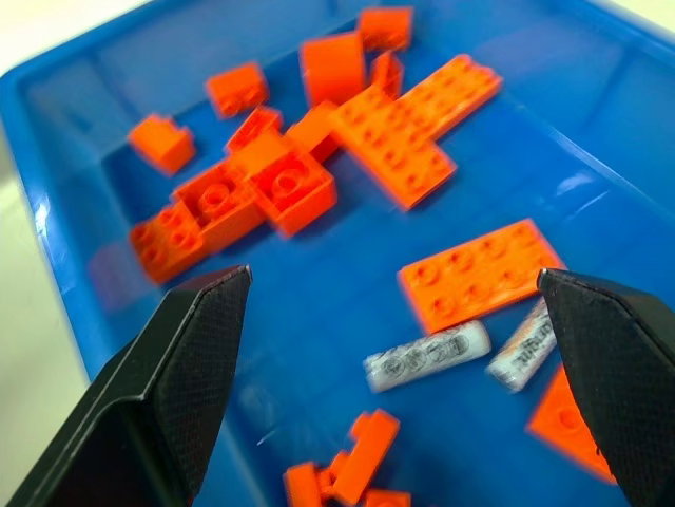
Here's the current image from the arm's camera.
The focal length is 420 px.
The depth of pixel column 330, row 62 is 21.4 cm.
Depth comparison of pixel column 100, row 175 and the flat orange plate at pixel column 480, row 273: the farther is pixel column 100, row 175.
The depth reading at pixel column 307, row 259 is 18.8 cm.
